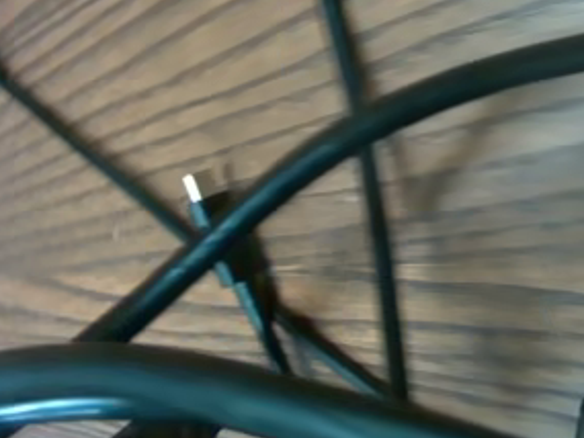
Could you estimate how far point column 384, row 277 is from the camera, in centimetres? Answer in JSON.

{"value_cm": 15}

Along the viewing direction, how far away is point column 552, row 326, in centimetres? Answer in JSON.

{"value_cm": 13}

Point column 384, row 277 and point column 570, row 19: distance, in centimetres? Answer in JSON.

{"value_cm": 7}

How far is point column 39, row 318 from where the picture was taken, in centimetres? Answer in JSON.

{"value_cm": 26}

